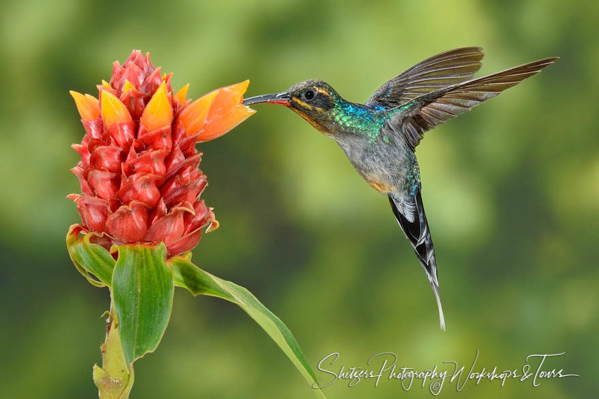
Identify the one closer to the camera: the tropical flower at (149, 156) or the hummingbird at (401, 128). The tropical flower.
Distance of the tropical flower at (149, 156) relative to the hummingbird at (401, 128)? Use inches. 5.6 inches.
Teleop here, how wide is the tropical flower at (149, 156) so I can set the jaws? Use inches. 2.3 inches.
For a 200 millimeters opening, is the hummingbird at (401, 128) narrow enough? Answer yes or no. Yes.
